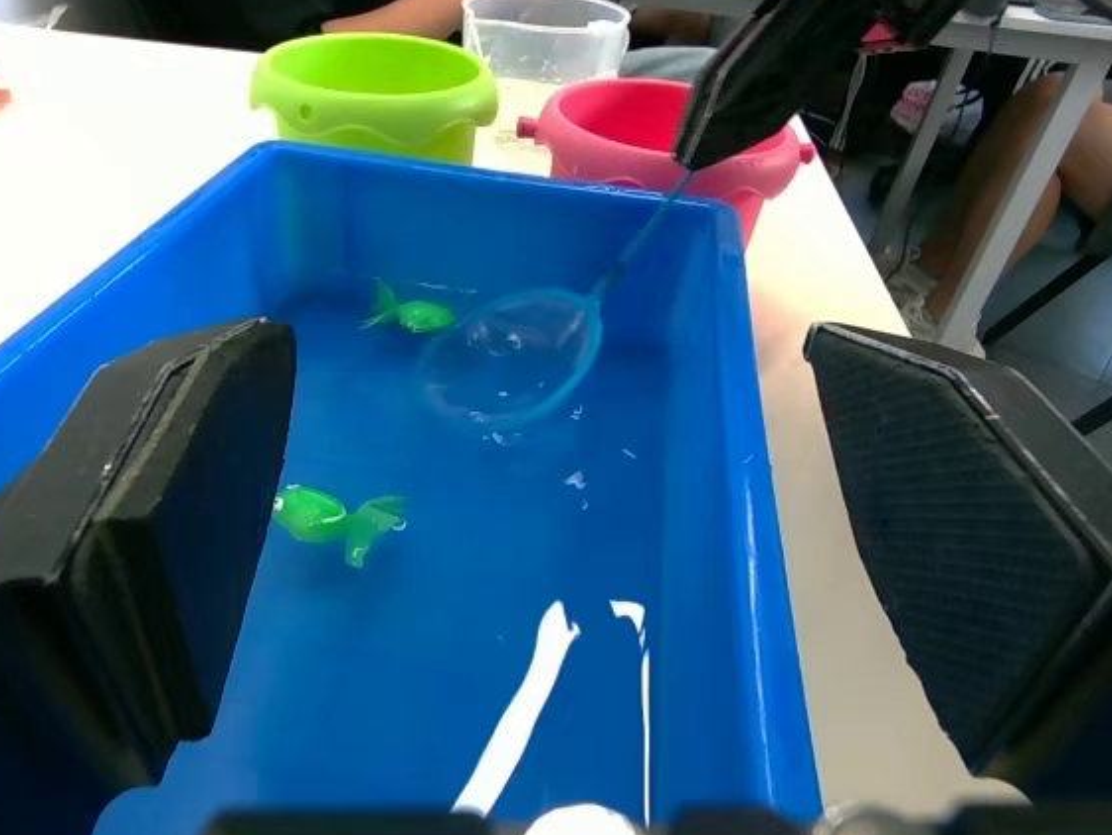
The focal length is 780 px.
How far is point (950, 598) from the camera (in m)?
0.07
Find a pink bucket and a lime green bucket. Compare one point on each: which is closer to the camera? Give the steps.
Pink bucket: pixel (596, 149), depth ≈ 29.6 cm
Lime green bucket: pixel (367, 109), depth ≈ 32.6 cm
Compare the depths: 29.6 < 32.6
Answer: pink bucket
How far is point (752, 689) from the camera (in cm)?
13.5
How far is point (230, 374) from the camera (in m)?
0.07
